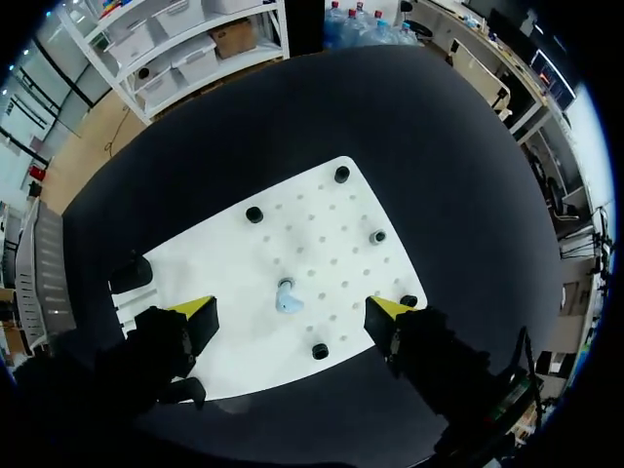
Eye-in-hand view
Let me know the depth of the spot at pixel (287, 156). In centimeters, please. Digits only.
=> 18.7
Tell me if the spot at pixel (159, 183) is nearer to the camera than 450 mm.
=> Yep
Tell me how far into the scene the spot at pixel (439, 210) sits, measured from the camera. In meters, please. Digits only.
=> 0.171
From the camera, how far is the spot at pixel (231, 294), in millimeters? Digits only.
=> 154
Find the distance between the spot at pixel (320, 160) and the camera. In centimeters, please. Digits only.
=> 18.5
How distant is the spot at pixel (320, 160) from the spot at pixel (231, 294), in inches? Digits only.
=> 5.6
